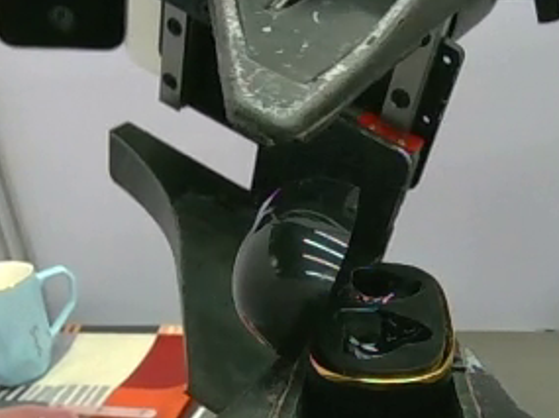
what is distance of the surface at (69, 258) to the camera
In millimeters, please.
990mm

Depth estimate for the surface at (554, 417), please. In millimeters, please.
608mm

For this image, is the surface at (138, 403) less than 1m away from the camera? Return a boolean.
True

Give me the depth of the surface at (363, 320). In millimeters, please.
125mm

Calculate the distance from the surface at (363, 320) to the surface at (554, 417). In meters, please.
0.551m

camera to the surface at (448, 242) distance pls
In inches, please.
32.1in

